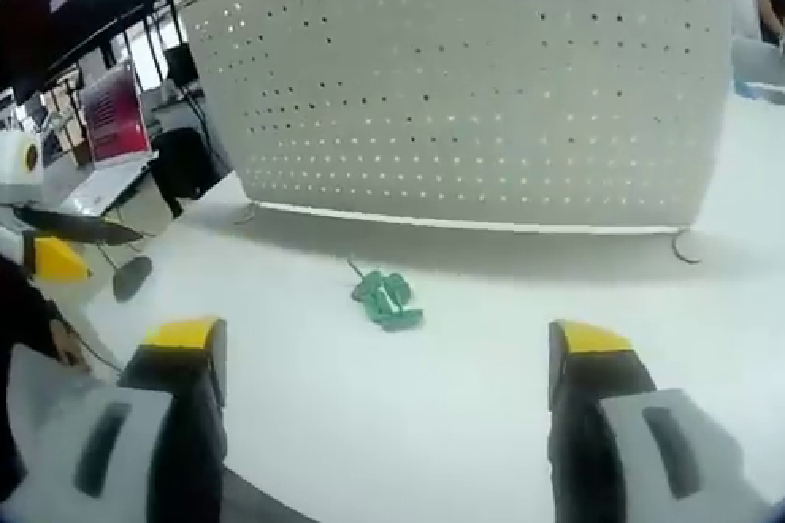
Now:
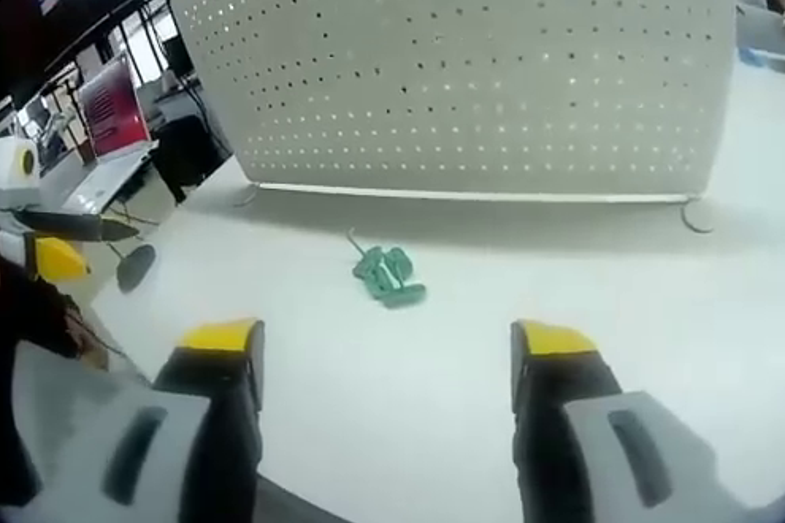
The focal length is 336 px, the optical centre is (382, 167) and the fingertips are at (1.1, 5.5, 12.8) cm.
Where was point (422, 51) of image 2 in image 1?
[428, 82]
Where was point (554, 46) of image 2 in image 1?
[554, 83]
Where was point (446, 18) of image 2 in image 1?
[452, 51]
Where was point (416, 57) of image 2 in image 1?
[421, 88]
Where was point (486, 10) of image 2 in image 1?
[490, 45]
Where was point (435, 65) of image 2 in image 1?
[439, 97]
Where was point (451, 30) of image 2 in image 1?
[456, 63]
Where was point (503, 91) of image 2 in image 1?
[504, 123]
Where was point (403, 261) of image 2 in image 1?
[402, 287]
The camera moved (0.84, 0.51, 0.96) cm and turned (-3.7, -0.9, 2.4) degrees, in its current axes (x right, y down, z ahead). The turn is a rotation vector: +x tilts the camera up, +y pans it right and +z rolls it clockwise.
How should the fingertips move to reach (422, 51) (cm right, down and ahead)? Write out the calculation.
Same point in image 1: (428, 82)
Lens distortion: small
With the camera's turn undone = (428, 82) rotated by (3.7, 0.9, -2.4) degrees = (430, 56)
Shift in x = 430 - 422 = 8 px, too small to triangulate
Depth ~ 32.7 cm
Right of the camera ~ 4.1 cm
Down from the camera ~ -11.9 cm
Offset = (right, down, depth) - fingertips = (4.1, -11.9, 32.7) - (1.1, 5.5, 12.8) = (3.0, -17.4, 19.9) cm
If I closed now, would that point be between the fingertips? no
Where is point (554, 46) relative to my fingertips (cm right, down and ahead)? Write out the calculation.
Same point in image 1: (554, 83)
Lens distortion: too large to triangulate
Depth ~ 27.1 cm
Right of the camera ~ 16.1 cm
Down from the camera ~ -11.4 cm
Offset = (right, down, depth) - fingertips = (16.1, -11.4, 27.1) - (1.1, 5.5, 12.8) = (15.0, -16.9, 14.3) cm
If I closed now, would that point be between the fingertips? no
